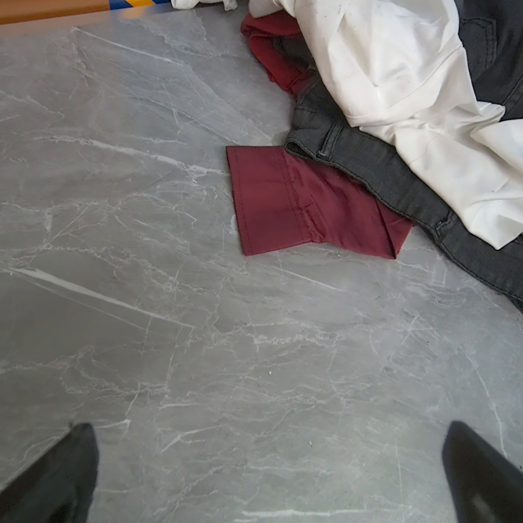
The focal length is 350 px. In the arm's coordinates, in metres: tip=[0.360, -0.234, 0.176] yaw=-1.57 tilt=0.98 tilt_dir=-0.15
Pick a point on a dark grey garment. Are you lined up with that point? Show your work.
Dark grey garment: pixel (511, 70)
Where the gripper would land if it went straight down: (218, 448)
Gap right in the picture ~ 0.252 m
Gap up in the picture ~ 0.294 m
Picture right, in the arm's axes = (cos(yaw), sin(yaw)) = (cos(-1.57), sin(-1.57)) = (0.001, -1.000)
Picture up, in the arm's axes = (-sin(yaw), cos(yaw)) = (1.000, 0.001)
Move = gap right * picture right + gap up * picture up = 0.252 * (0.001, -1.000) + 0.294 * (1.000, 0.001) = (0.294, -0.252) m
Target = tip + move = (0.360, -0.234) + (0.294, -0.252) = (0.654, -0.486) m
Length of the move = sqrt(0.294**2 + (-0.252)**2) = 0.387 m
Lined up (within 0.02 m)? 0.387 >= 0.02, so no
